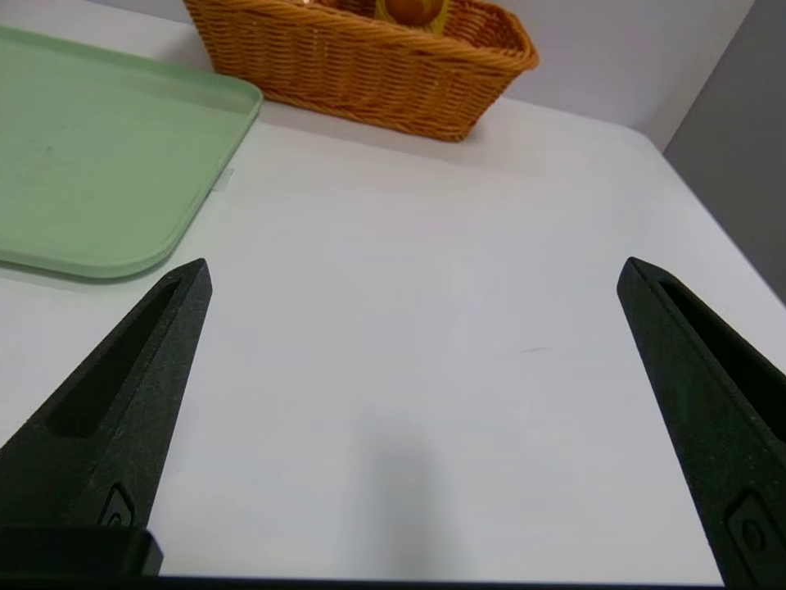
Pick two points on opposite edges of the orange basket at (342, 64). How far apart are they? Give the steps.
Physical size ≈ 25.2 cm
Opposite edges: (216, 70), (524, 70)
Apparent size = 524 − 216 = 308 px
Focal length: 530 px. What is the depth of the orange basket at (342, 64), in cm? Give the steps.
Depth = focal length × physical size / apparent size = 530 × 25.2 / 308 = 43.4 cm
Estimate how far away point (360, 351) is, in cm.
25.4
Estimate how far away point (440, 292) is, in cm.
30.0
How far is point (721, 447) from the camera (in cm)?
8.0
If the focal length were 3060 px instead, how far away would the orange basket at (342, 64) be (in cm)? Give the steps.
Depth = focal length × physical size / apparent size = 3060 × 25.2 / 308 = 250.4 cm
